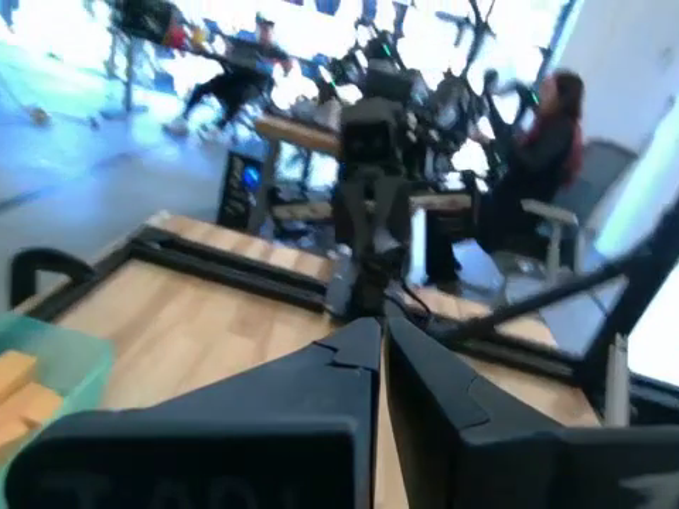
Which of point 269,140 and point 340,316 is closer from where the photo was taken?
point 340,316

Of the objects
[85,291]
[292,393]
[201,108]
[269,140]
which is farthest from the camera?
[201,108]

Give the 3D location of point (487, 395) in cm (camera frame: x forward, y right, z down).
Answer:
(6.7, 2.2, 2.1)

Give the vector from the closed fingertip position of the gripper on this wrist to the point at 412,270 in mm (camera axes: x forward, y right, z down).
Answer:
(569, 97, 4)

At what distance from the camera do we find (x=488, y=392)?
6.8 centimetres

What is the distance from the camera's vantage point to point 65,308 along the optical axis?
1.806ft

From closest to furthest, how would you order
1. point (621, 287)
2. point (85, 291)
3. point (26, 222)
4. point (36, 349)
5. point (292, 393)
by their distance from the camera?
1. point (292, 393)
2. point (36, 349)
3. point (85, 291)
4. point (621, 287)
5. point (26, 222)

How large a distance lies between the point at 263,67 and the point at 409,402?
4228 mm

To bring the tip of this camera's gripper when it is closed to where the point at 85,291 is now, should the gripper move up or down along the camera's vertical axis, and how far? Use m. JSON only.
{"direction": "down", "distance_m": 0.028}

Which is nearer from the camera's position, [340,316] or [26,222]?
[340,316]

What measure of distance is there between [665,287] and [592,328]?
0.120 meters

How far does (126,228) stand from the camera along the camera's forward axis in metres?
2.463

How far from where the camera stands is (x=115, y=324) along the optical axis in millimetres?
554

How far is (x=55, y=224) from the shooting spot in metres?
2.305

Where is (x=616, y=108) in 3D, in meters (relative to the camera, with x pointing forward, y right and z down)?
(3.714, 2.252, -1.193)

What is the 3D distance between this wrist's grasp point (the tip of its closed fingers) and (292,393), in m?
0.047

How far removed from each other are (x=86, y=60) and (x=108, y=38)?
0.284 metres

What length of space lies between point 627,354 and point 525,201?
1.635 metres

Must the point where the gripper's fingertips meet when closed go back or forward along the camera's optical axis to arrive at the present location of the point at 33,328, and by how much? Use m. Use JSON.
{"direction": "forward", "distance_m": 0.317}

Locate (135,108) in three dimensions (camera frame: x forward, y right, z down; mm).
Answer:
(4351, -1948, -1392)

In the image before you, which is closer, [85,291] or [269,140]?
[85,291]

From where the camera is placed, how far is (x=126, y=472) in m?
0.036

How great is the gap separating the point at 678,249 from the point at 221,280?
2.098ft

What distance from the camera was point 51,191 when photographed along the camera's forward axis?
2.603 metres

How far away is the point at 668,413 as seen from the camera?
70.6cm

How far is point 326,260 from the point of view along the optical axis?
2.799ft

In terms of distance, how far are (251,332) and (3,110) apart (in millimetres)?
3933
